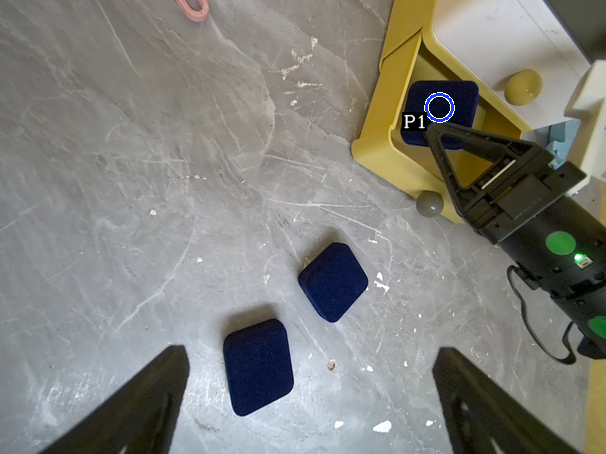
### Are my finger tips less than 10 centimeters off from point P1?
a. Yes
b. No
b.

